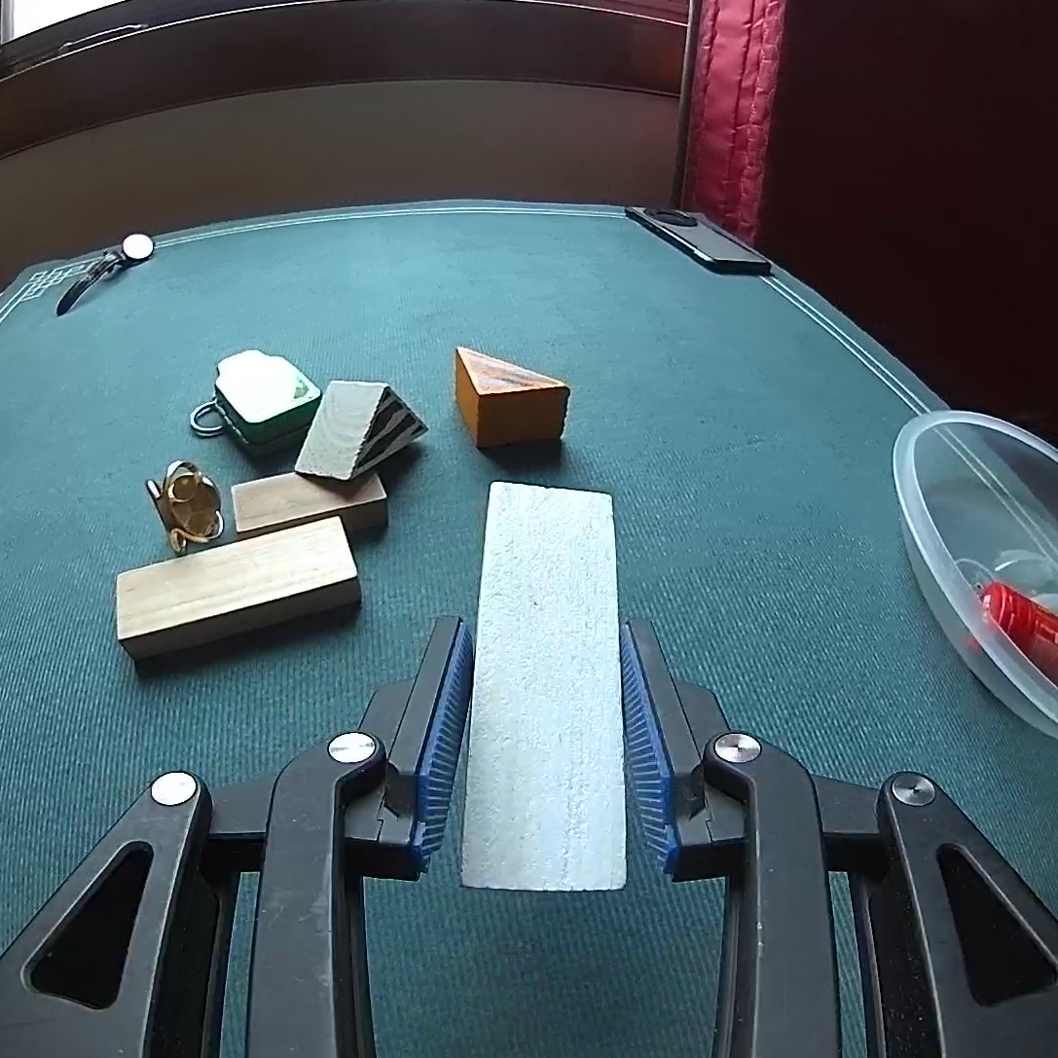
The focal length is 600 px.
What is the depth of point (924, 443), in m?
0.274
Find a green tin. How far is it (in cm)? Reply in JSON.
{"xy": [267, 402], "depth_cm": 24.9}
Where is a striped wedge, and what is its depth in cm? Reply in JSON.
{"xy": [359, 441], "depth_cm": 22.3}
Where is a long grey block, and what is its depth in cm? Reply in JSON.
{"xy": [546, 674], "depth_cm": 11.3}
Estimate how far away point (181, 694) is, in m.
0.164
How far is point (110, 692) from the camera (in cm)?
15.7
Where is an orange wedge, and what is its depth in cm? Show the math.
Position in the image: (510, 412)
Edge pixels: (489, 449), (518, 365)
Apparent span = √((518 − 489)² + (449 − 365)²) = 89 px
True span ≈ 4.0 cm
Depth = focal length × true span ÷ apparent span = 600 × 4.0 ÷ 89 = 27.0 cm
